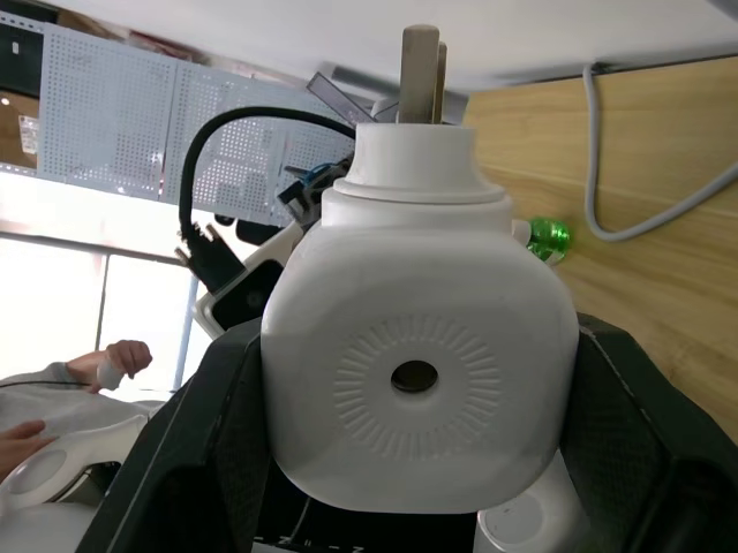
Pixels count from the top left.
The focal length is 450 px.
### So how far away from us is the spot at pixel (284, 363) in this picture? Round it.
Somewhere near 8cm.

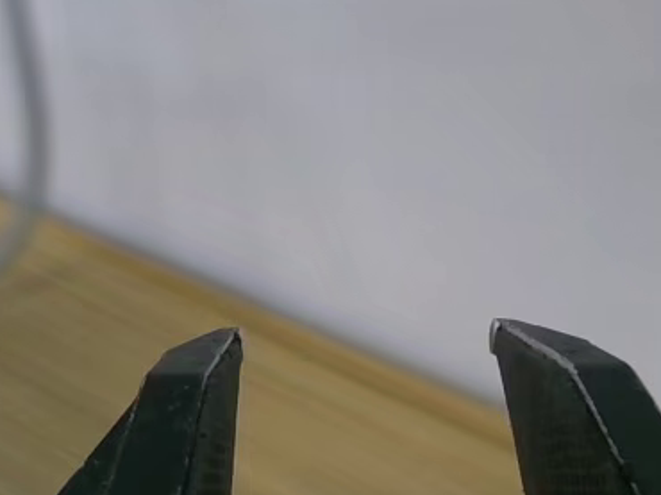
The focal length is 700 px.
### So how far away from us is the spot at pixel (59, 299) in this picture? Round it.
Somewhere near 26cm.

